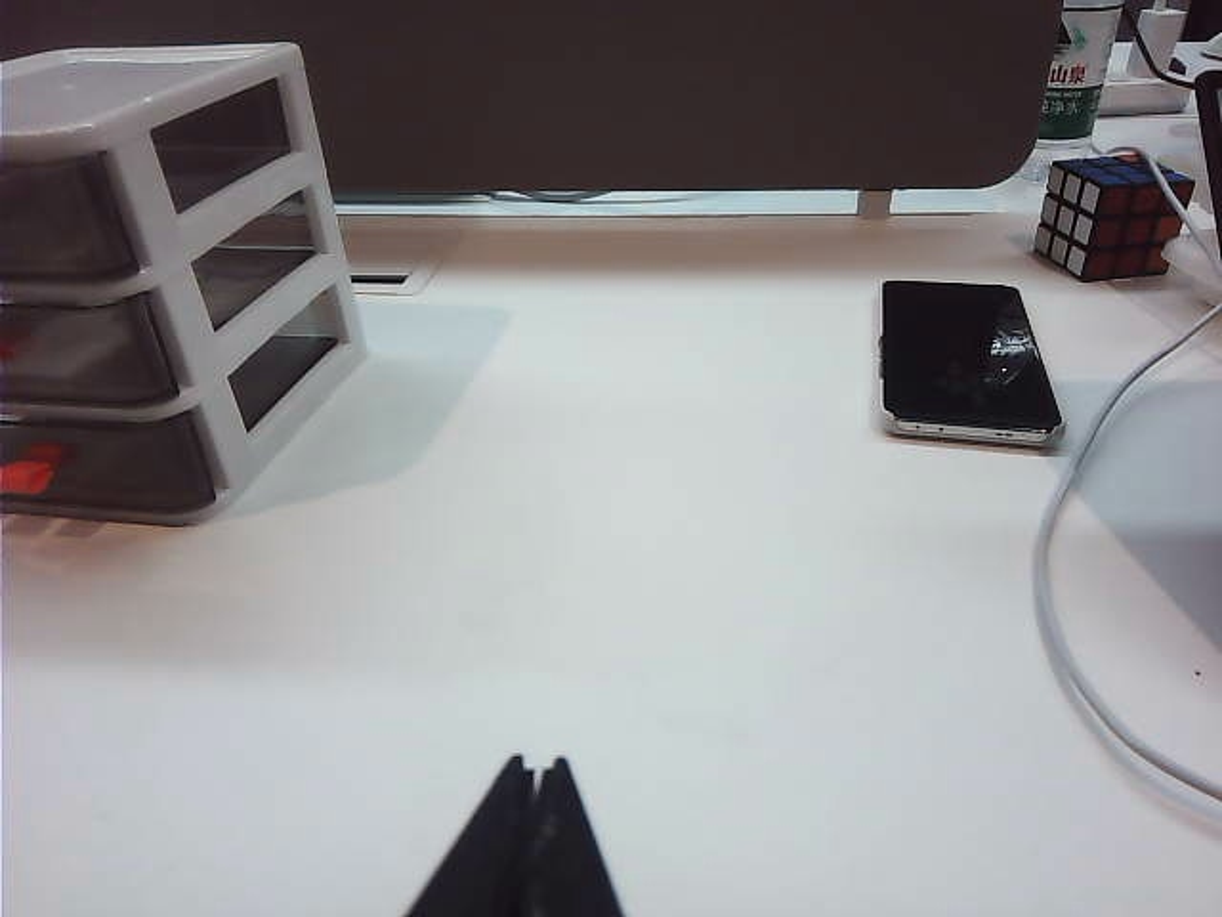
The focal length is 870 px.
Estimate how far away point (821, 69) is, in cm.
57.7
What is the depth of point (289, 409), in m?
0.414
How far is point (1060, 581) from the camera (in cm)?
31.3
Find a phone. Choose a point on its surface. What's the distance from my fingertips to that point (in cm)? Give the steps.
Where the fingertips would meet: pixel (540, 794), depth ≈ 9.6 cm
Phone: pixel (961, 367), depth ≈ 42.7 cm
Ahead = object depth − fingertip depth = 42.7 − 9.6 = 33.1 cm
Right of the fingertips ≈ 17.5 cm
Down from the fingertips ≈ -8.0 cm
Total distance = √(ahead² + right² + down²) = √(33.1² + 17.5² + (-8.0)²) = 38.3 cm
